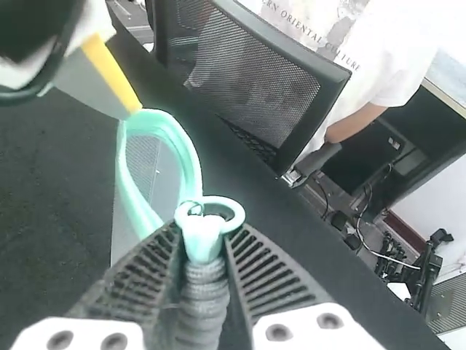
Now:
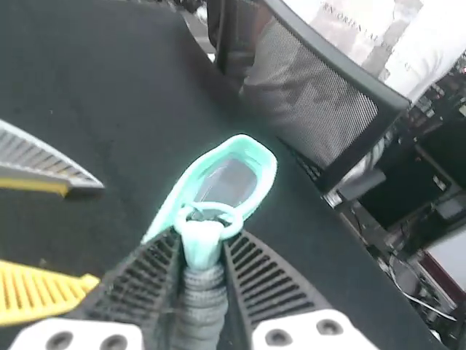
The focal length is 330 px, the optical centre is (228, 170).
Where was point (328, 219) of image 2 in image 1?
[287, 201]
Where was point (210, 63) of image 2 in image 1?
[147, 54]
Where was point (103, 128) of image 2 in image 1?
[32, 138]
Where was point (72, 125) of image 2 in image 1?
out of view
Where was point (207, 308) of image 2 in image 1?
moved
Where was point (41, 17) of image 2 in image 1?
out of view
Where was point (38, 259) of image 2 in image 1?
out of view
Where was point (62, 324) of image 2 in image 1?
on the gripper
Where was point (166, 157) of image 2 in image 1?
[108, 160]
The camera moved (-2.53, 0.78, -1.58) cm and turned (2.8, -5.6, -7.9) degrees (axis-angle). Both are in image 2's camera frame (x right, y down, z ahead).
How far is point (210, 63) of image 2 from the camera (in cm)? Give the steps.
In image 1: (147, 54)
Lens distortion: small
Corrected for the turn = (147, 54) rotated by (-2.8, 5.6, 7.9) degrees = (196, 66)
Parallax in x = 196 - 210 = -14 px
Pixels from centre = 196 - 228 = -32 px
Depth = (focal length × move right - pixels from centre × move ahead) / parallax = (330 × (-2.53) - (-32) × (-1.58)) / (-14) = (-834.9 - 50.56) / (-14) = -885.46 / (-14) = 63.2 cm
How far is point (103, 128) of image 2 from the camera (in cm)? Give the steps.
In image 1: (32, 138)
Lens distortion: small
Corrected for the turn = (32, 138) rotated by (-2.8, 5.6, 7.9) degrees = (79, 132)
Parallax in x = 79 - 103 = -24 px
Pixels from centre = 79 - 228 = -149 px
Depth = (focal length × move right - pixels from centre × move ahead) / parallax = (330 × (-2.53) - (-149) × (-1.58)) / (-24) = (-834.9 - 235.42) / (-24) = -1070.32 / (-24) = 44.6 cm
